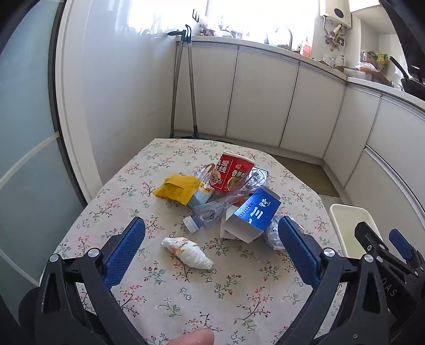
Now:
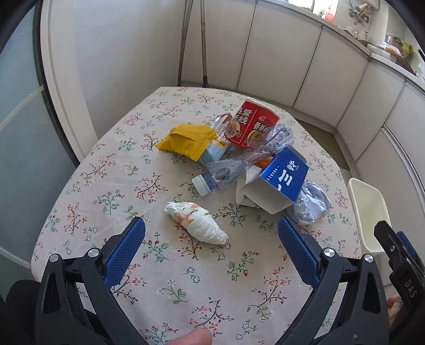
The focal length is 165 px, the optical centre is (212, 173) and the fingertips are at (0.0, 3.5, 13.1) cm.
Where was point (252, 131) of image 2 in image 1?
[231, 178]
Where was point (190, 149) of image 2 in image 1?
[180, 195]
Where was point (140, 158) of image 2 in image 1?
[140, 203]
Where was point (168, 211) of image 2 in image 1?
[164, 244]
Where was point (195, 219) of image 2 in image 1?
[185, 249]
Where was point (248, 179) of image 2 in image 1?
[227, 217]
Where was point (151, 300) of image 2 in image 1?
[150, 314]
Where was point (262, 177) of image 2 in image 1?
[236, 214]
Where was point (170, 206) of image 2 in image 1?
[166, 240]
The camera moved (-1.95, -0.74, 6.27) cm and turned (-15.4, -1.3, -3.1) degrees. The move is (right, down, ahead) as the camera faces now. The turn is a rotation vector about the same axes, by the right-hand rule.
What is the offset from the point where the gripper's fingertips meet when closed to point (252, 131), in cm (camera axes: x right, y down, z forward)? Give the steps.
In image 1: (231, 178)
Lens distortion: too large to triangulate
Estimated depth ≈ 26.7 cm
Right of the camera ≈ 6.8 cm
Down from the camera ≈ -7.2 cm
Offset = (right, down, depth) - fingertips = (6.8, -7.2, 26.7) - (0.0, 3.5, 13.1) = (6.8, -10.7, 13.6) cm
Is that point where the fingertips would close? no
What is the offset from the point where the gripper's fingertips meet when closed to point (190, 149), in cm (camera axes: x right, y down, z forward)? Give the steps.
In image 1: (180, 195)
Lens distortion: small
Corrected for the turn = (180, 195) rotated by (15.4, 1.3, 3.1) degrees = (184, 149)
Parallax in x = 184 - 190 = -6 px, too small to triangulate
Estimated depth ≈ 24.8 cm
Right of the camera = (x - centre x) * depth / focal length = (190 - 212) * 24.8 / 165 = -3.3 cm
Down from the camera = (y - centre y) * depth / focal length = (149 - 173) * 24.8 / 165 = -3.6 cm
Offset = (right, down, depth) - fingertips = (-3.3, -3.6, 24.8) - (0.0, 3.5, 13.1) = (-3.3, -7.1, 11.7) cm
Is that point where the fingertips would close? no
